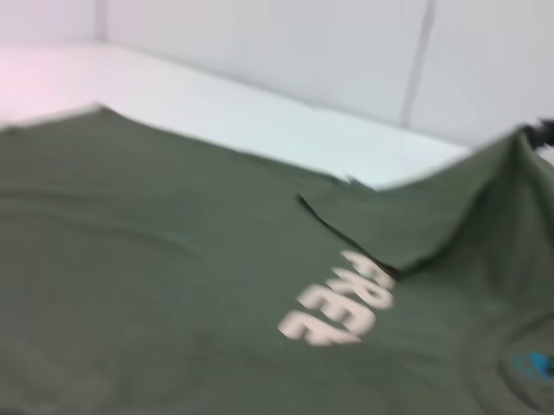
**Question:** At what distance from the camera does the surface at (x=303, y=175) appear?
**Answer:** 64cm

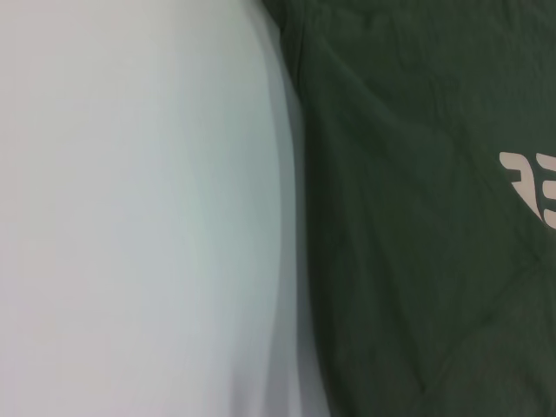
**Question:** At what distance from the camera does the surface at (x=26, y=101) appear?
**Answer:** 19cm

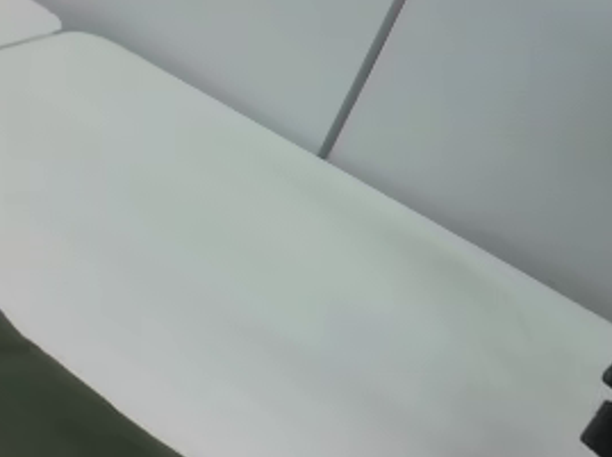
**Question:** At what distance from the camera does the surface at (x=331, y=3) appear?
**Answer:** 83cm

